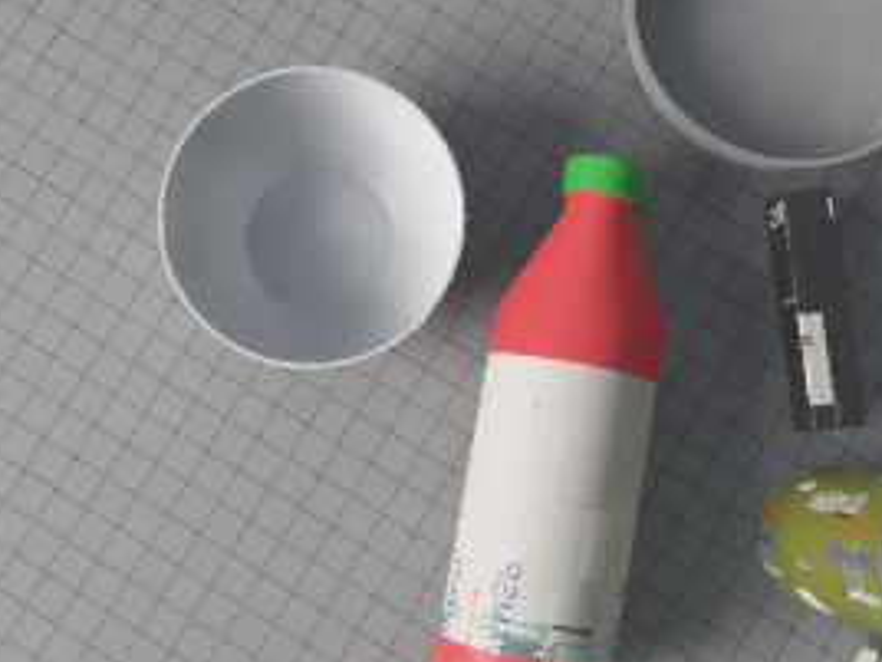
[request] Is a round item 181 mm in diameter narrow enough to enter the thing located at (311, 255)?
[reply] Nope
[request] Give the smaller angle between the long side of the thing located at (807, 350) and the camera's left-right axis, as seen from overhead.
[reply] 85°
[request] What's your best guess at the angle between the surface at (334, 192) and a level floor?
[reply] 0°
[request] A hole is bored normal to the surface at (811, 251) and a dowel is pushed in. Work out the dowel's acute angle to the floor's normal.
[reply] 1°
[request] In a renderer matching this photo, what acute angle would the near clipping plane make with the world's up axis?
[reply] 84°
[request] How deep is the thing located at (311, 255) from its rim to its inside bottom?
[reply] 51 mm
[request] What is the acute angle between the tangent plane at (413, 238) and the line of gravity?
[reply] 45°
